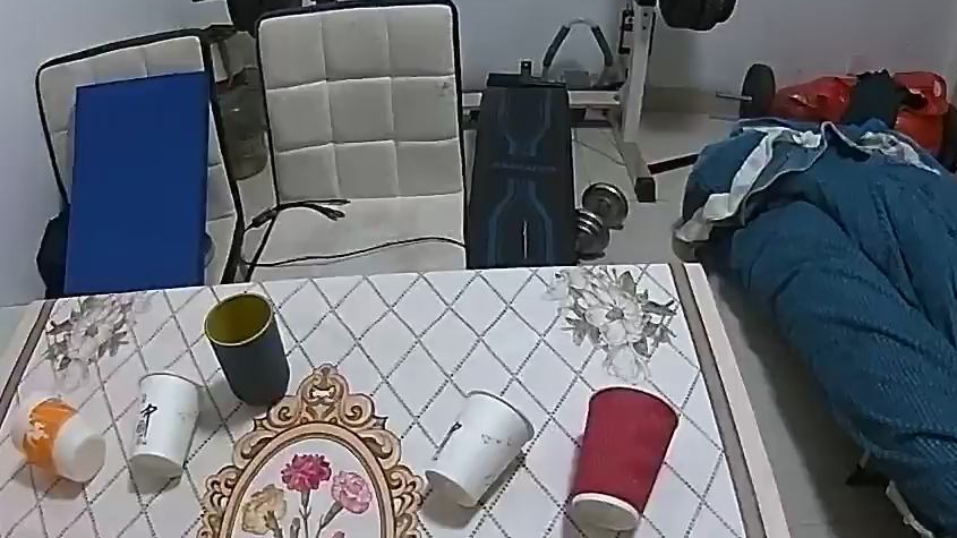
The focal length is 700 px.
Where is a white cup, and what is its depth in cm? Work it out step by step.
Location: (492, 433)
Opposite edges: (449, 495), (509, 403)
Size in pixels = sqrt((509 - 449)**2 + (495 - 403)**2) = 110 px
Real size ~ 10.0 cm
Depth = focal length * real size / size in pixels = 700 * 10.0 / 110 = 63.6 cm
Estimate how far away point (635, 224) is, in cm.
212.3
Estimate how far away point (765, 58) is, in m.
2.47
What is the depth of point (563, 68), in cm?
244.6
